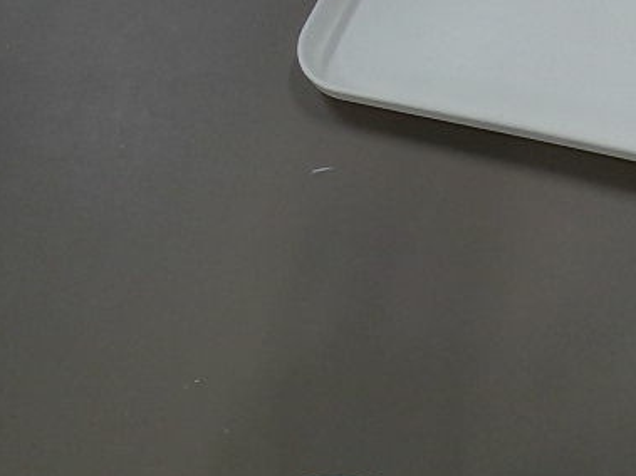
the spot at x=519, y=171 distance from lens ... 346 millimeters
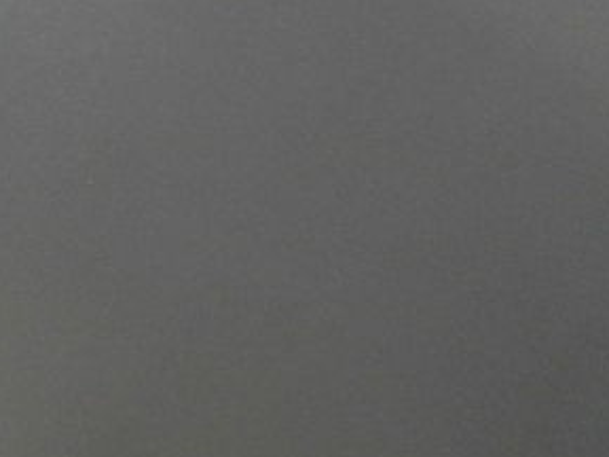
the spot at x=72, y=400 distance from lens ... 311 millimeters
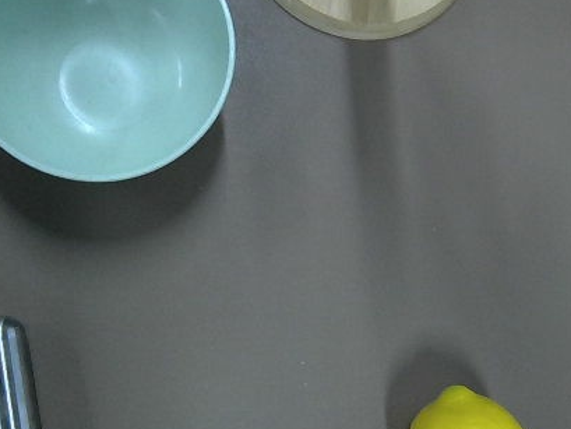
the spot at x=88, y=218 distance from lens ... 355 millimeters
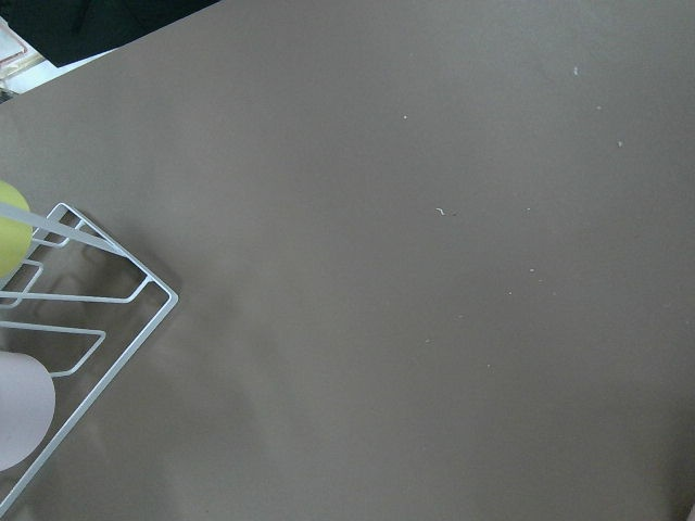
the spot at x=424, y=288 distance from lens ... 400 millimeters
